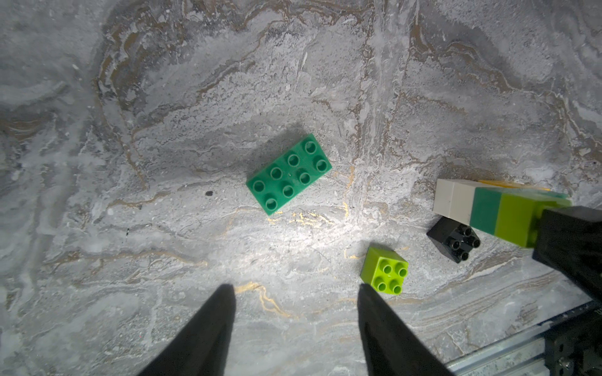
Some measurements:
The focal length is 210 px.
Looking through the camera, the lime brick at 385,265 is about 0.19 m away.
Taken left-right from the claw, the lime brick at 385,265 is located 0.08 m right.
From the end effector fingertips to the long green brick at 304,163 it is 0.09 m.
